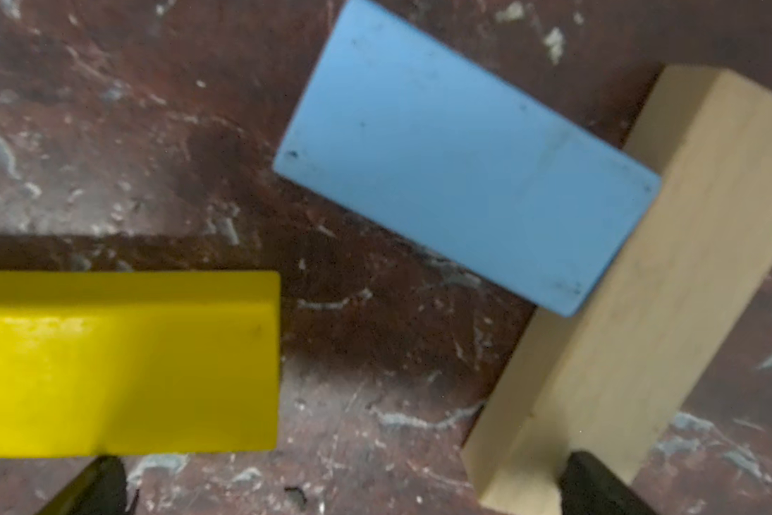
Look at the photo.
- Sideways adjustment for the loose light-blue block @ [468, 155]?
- 2.0 cm to the right
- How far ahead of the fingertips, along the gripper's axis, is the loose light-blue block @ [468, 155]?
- roughly 1.1 cm
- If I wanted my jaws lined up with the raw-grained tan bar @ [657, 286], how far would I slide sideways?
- 5.8 cm to the right
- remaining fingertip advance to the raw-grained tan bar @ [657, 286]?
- roughly 1.1 cm
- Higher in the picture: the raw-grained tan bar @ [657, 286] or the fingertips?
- the raw-grained tan bar @ [657, 286]
